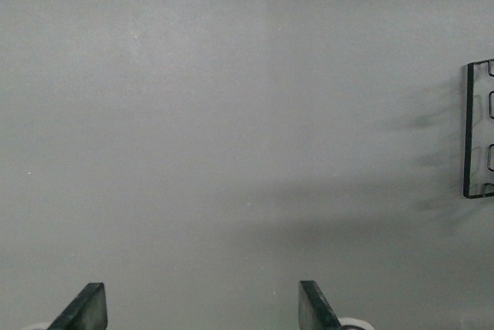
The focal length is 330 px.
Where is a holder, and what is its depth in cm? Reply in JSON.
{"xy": [479, 130], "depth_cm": 54.4}
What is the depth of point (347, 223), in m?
0.586
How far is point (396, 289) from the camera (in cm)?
61.2
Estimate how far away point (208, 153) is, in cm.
56.3
